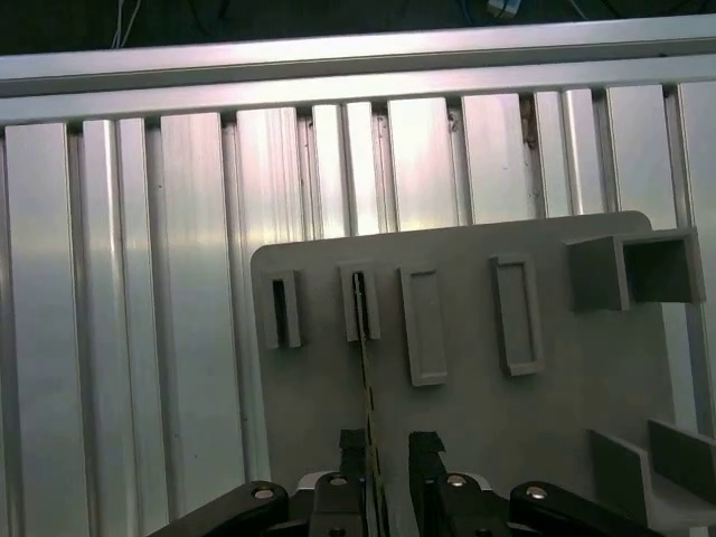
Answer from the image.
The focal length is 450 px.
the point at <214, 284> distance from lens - 228mm
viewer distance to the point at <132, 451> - 222mm
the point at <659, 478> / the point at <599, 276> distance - 105mm
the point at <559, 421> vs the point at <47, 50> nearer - The point at <559, 421>
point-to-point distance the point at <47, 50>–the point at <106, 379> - 1190mm
